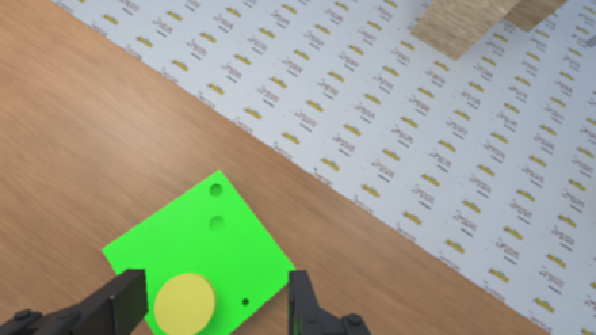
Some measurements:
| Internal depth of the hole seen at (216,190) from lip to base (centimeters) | 0.7 cm |
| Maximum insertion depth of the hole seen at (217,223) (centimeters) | 0.4 cm |
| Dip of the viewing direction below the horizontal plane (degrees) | 68° |
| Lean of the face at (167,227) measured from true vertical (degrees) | 90° |
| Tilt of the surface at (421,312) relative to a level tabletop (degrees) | 0° |
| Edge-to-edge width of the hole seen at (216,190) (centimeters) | 1.4 cm |
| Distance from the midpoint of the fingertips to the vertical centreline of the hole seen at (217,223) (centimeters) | 4.9 cm |
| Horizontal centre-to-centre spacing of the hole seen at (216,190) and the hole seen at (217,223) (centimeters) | 3.3 cm |
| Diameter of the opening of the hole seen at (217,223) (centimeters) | 1.5 cm |
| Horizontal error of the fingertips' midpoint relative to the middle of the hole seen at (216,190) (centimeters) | 8.2 cm |
